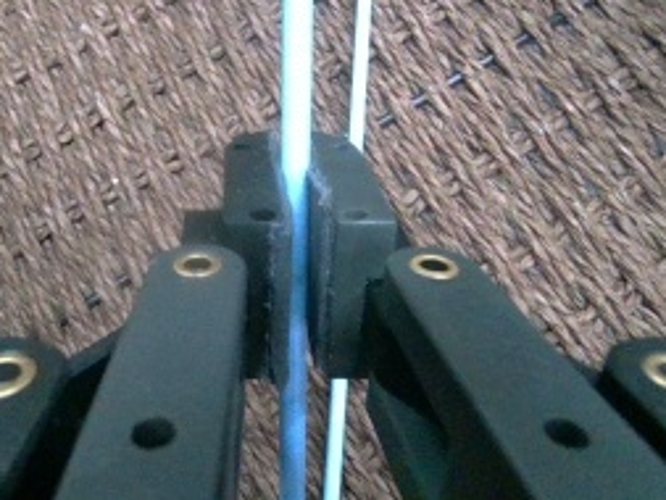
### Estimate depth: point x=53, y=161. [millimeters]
165 mm.

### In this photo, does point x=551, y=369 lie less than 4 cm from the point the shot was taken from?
No.

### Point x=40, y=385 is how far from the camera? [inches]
2.3 in.

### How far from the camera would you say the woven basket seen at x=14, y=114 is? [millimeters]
166 mm.

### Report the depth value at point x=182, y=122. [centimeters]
17.1 cm.

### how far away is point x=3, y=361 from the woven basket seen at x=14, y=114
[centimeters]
13.6 cm.

